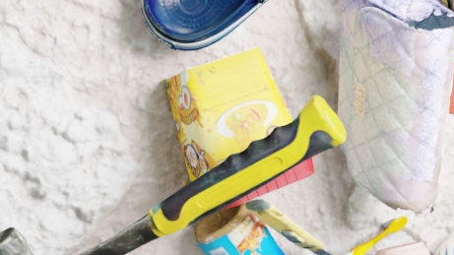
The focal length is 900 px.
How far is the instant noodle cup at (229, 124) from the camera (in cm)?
82.4
